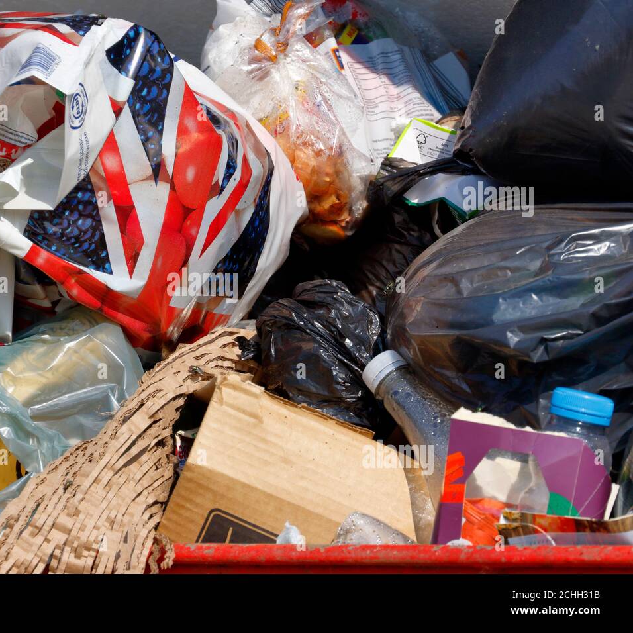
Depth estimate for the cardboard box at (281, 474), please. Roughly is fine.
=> The camera is 657 mm from the cardboard box at (281, 474).
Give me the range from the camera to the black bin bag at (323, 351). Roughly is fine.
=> 742 mm from the camera.
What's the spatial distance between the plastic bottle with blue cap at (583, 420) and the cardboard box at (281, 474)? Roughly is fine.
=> Somewhere around 168 mm.
